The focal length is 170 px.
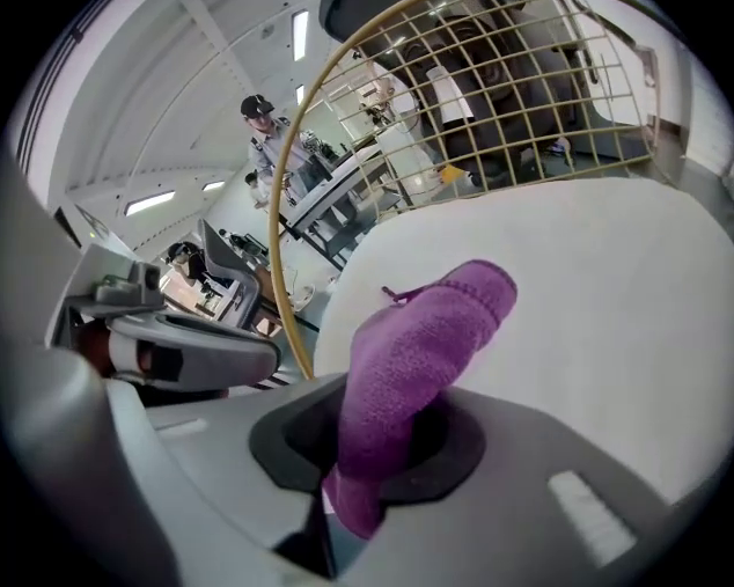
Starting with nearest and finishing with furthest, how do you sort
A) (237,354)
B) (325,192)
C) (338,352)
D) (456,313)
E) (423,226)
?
(456,313) < (237,354) < (338,352) < (423,226) < (325,192)

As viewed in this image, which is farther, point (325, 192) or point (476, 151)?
point (325, 192)

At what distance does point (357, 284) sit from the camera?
0.175m

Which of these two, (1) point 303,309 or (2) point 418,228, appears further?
(1) point 303,309

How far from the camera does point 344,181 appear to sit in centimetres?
83.8

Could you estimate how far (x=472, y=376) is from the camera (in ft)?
0.301

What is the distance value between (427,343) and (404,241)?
0.149 m

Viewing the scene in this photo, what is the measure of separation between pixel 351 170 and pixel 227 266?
29.66 inches

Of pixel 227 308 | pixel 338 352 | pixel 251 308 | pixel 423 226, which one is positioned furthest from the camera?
pixel 227 308

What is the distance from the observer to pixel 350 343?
0.460 ft

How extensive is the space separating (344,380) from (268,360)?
0.174ft

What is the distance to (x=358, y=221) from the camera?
116.0cm

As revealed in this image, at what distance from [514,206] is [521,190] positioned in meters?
0.037

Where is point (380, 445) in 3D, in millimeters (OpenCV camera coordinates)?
(5, 61, 57)

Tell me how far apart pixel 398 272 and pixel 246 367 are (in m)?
0.144

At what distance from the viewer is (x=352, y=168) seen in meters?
0.809

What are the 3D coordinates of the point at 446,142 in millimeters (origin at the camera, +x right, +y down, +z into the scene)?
(238, -455, 400)

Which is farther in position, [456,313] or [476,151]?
[476,151]

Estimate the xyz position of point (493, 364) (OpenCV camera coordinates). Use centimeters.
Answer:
(7.8, 4.4, 9.0)

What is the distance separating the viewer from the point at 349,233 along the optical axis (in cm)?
114.4

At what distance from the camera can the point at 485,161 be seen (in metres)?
0.388

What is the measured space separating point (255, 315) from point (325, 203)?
2.203 ft

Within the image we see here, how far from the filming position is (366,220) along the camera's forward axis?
1095mm
